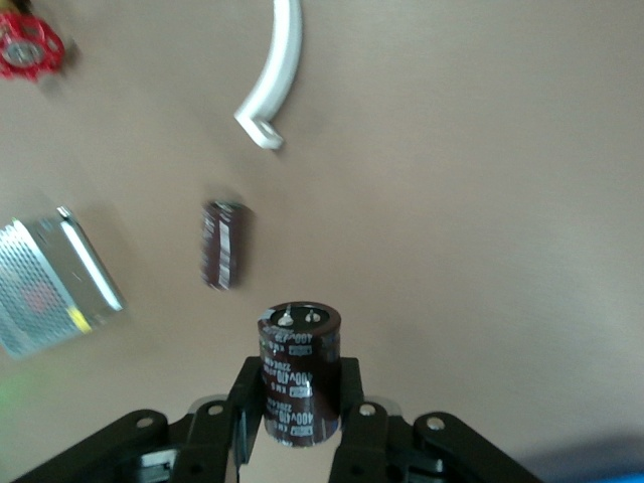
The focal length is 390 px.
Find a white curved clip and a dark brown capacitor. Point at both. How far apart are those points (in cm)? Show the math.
White curved clip: pixel (277, 76), depth ≈ 24.0 cm
Dark brown capacitor: pixel (298, 378), depth ≈ 13.0 cm
Gap in the image plane ≈ 15.0 cm
Depth gap = 24.0 - 13.0 = 11.0 cm
Straight-line distance = √(gap in the image plane² + depth gap²) = √(15.0² + 11.0²) = 18.6 cm
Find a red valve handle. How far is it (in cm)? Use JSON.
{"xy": [30, 45], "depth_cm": 26.7}
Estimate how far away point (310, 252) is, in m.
0.30
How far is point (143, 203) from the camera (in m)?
0.32
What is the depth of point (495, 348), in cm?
28.6
